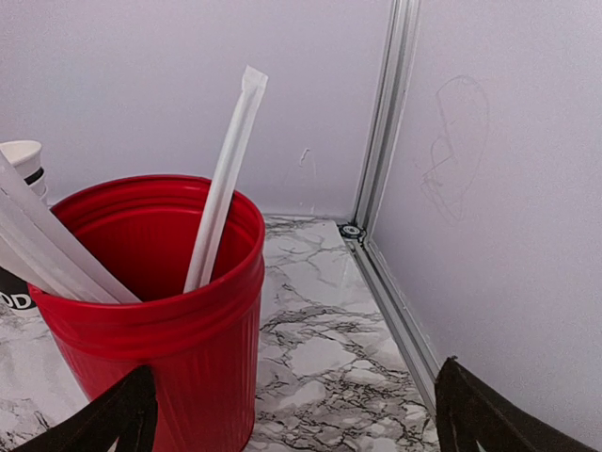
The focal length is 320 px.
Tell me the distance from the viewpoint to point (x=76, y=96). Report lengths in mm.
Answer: The depth is 385 mm.
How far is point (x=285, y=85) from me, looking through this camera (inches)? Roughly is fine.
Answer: 17 in from the camera.
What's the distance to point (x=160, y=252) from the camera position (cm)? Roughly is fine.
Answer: 18 cm or so.
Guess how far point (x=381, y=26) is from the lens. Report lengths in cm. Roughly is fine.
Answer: Depth: 41 cm.
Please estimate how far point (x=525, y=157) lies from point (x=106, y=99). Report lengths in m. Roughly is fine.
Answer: Best guess: 0.51 m.
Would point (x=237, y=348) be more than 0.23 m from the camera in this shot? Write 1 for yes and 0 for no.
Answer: 0
